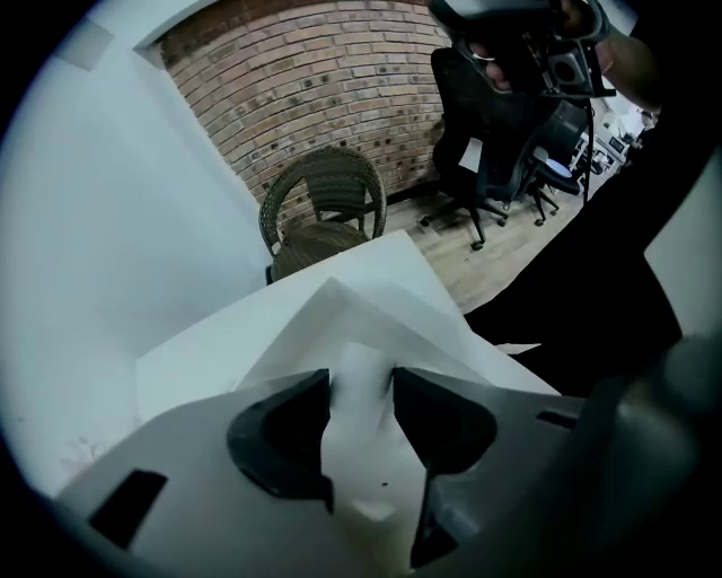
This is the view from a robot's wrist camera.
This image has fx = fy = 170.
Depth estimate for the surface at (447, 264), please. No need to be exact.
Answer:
41 in.
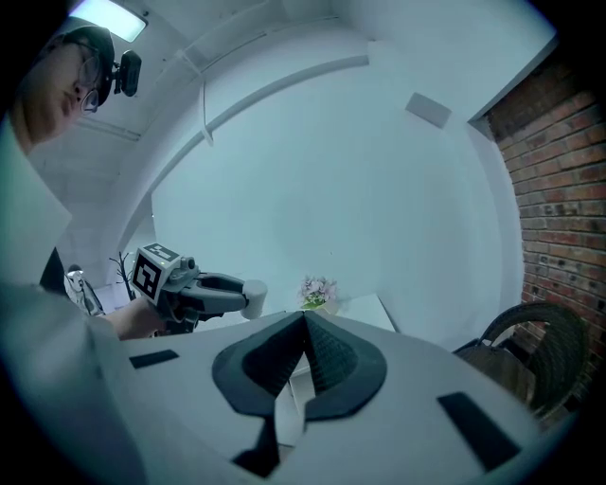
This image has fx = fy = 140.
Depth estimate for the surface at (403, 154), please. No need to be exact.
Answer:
22 in.
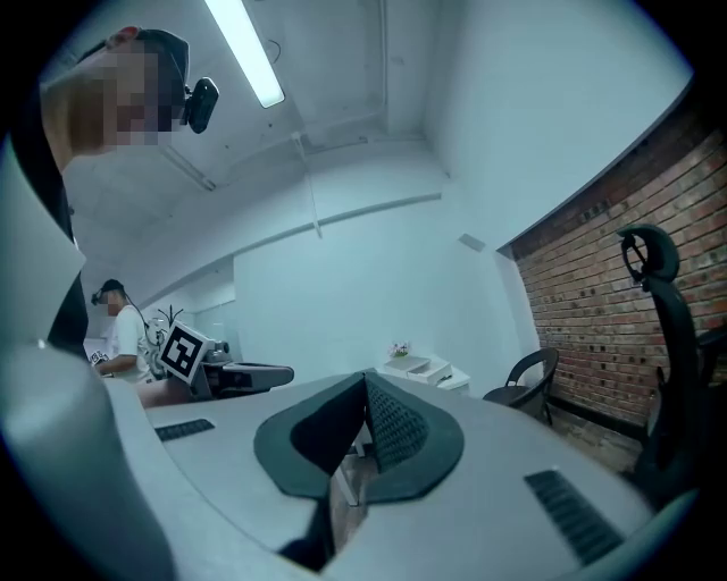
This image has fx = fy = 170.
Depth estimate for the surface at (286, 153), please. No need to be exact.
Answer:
66 in.
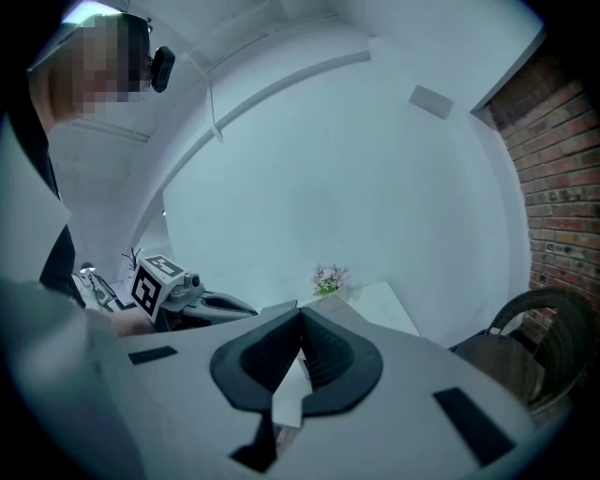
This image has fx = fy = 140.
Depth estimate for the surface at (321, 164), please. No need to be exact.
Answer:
27 in.
